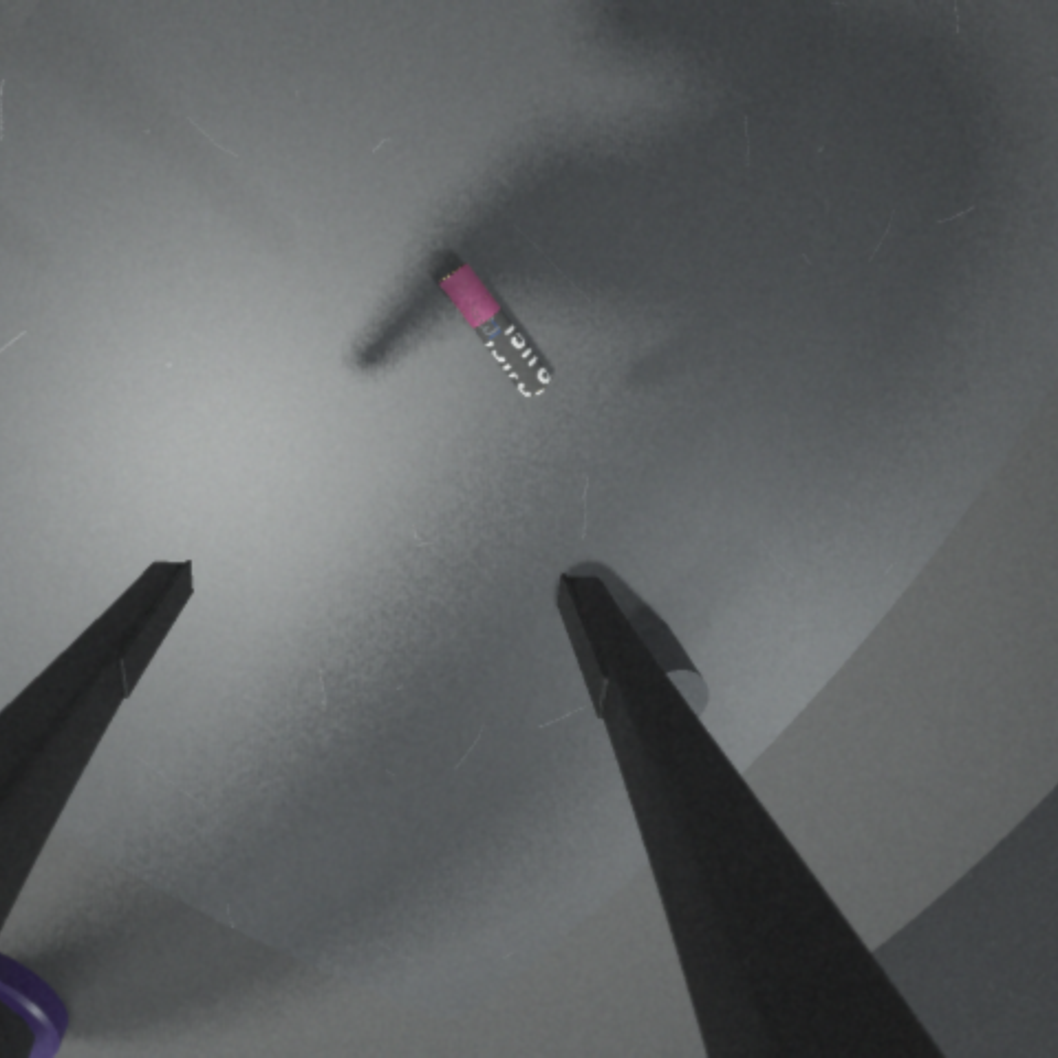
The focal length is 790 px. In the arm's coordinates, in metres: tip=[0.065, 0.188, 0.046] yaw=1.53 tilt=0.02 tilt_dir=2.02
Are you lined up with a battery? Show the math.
Battery: at (497, 331)
Going straight down, the gripper lands at: (388, 447)
Gap right in the image ≈ 0.030 m
Gap up in the image ≈ 0.038 m
Image right, in the arm's axes = (cos(yaw), sin(yaw)) = (cos(1.53), sin(1.53)) = (0.041, 0.999)
Image up, in the arm's axes = (-sin(yaw), cos(yaw)) = (-0.999, 0.041)
Move = gap right × image right + gap up × image up = 0.030 × (0.041, 0.999) + 0.038 × (-0.999, 0.041) = (-0.037, 0.032) m
Target = tip + move = (0.065, 0.188) + (-0.037, 0.032) = (0.028, 0.220) m
Distance to move = √((-0.037)² + 0.032²) = 0.049 m
Lined up (within 0.02 m)? 0.049 ≥ 0.02, so no
